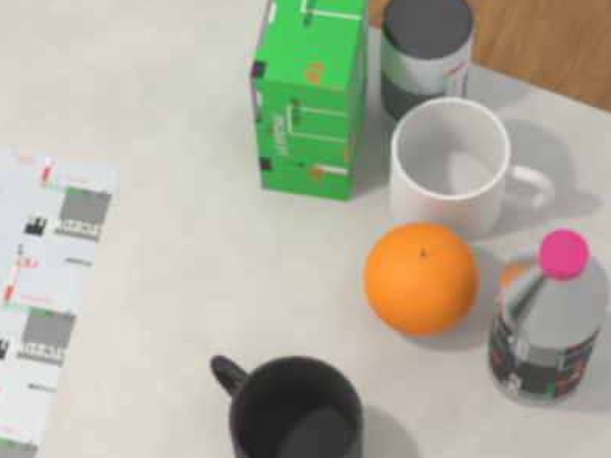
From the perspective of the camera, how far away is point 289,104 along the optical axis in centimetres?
112.7

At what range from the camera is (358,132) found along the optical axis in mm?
1241

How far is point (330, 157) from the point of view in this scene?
1184 mm

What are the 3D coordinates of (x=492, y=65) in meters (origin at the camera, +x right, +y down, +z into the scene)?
(0.258, -0.226, 2.267)

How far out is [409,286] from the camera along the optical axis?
1.132m

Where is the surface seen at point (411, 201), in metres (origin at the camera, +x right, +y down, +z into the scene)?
(0.076, -0.020, 1.181)

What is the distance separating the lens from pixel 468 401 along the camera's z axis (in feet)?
3.831

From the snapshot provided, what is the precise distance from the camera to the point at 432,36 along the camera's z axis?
1.162m

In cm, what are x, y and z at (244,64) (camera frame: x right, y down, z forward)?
(-4.9, -13.2, 130.1)

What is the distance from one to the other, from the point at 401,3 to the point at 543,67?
1119mm

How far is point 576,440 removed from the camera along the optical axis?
1.153 m

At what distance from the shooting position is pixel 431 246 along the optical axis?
1.140 metres

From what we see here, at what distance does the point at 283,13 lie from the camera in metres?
1.125
